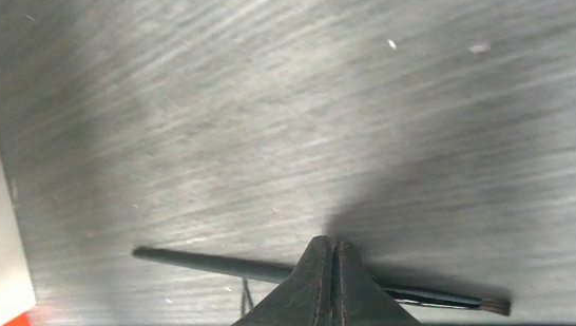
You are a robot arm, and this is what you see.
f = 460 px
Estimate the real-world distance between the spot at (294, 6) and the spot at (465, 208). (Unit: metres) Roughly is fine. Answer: Around 0.07 metres
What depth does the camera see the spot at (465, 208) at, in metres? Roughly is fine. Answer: Around 0.12 metres
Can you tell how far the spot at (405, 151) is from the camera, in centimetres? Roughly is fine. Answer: Around 12 centimetres
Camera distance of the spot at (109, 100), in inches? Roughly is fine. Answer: Around 7 inches
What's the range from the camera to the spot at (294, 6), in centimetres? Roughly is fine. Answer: Around 13 centimetres
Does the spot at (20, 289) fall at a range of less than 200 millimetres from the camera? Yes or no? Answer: No
